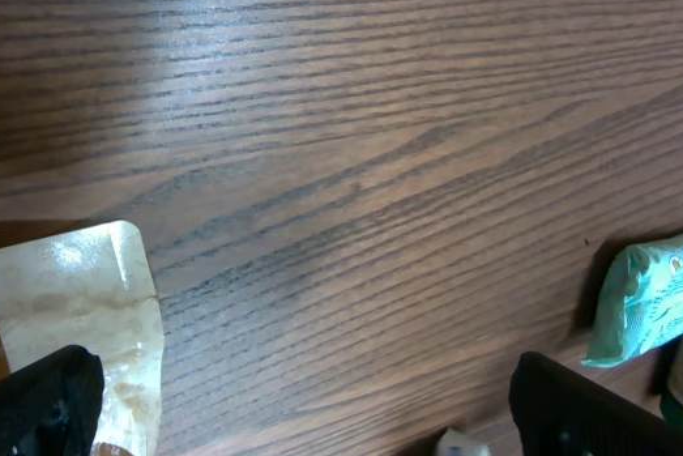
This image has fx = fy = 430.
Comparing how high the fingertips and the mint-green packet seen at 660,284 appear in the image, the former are lower.
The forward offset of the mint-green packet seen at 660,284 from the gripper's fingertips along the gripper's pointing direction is 12 centimeters.
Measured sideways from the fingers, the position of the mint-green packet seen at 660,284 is 19 centimeters right.
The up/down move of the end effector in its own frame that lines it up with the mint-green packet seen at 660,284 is 6 centimeters down.
